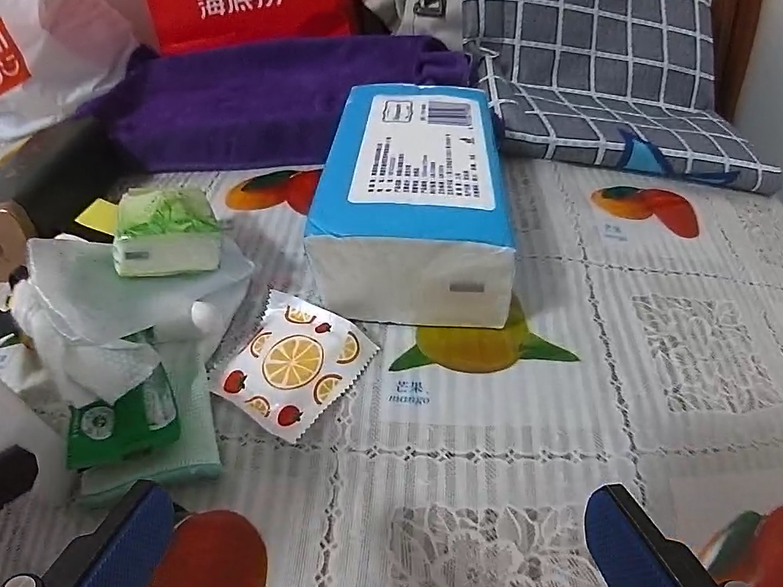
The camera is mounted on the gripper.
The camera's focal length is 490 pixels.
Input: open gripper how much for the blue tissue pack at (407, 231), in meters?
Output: 0.085 m
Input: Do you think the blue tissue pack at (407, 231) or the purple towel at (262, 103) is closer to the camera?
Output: The blue tissue pack
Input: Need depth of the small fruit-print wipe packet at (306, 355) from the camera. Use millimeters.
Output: 219 mm
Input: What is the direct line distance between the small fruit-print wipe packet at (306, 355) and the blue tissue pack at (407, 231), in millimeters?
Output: 72 mm
